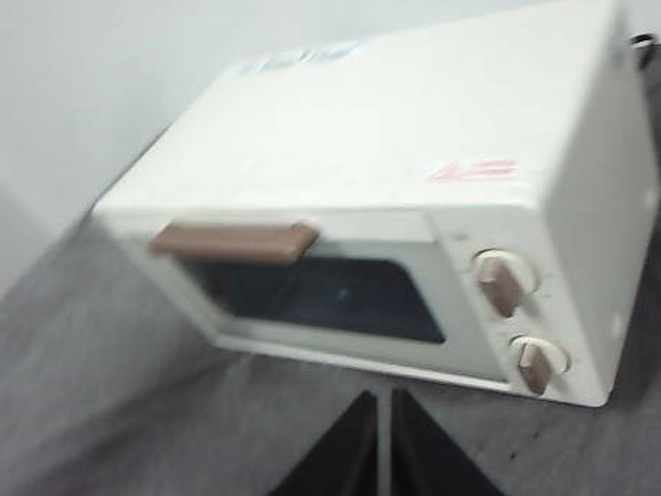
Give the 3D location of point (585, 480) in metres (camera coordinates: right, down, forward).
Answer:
(0.159, 0.146, 0.395)

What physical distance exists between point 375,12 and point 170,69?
363 mm

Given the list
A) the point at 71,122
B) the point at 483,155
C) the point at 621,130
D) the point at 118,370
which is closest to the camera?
the point at 483,155

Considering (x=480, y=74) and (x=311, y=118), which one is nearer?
(x=480, y=74)

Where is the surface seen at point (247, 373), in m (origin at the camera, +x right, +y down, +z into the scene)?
(-0.076, 0.116, 0.606)

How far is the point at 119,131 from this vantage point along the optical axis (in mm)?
1173

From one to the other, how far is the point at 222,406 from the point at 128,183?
0.697ft

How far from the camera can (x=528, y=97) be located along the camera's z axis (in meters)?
0.360

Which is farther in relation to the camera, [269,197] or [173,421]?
[173,421]

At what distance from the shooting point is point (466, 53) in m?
0.430

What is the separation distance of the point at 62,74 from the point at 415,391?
0.884 m

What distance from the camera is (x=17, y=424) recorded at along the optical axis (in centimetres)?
70.2

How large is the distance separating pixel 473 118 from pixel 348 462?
307 mm

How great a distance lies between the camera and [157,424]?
60.8cm

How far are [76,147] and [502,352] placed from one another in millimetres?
1064

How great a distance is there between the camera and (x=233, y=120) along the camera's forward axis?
0.522 meters

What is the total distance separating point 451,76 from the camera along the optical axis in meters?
0.415

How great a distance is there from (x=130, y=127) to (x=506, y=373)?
0.912 meters

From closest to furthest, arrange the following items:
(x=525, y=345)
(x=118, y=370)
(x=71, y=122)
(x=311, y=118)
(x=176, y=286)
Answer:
(x=525, y=345)
(x=311, y=118)
(x=176, y=286)
(x=118, y=370)
(x=71, y=122)

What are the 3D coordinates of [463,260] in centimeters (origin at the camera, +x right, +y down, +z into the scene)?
(7.3, 0.7, 35.1)

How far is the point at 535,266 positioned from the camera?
0.326 m

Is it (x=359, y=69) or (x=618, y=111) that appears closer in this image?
(x=618, y=111)

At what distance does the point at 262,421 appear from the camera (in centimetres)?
55.3
